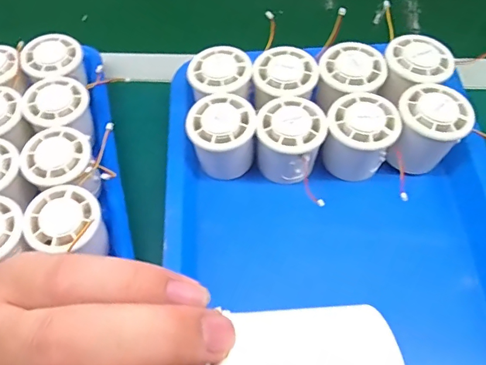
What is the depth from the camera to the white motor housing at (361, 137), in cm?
38.0
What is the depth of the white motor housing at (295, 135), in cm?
38.6
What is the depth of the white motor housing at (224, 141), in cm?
38.8
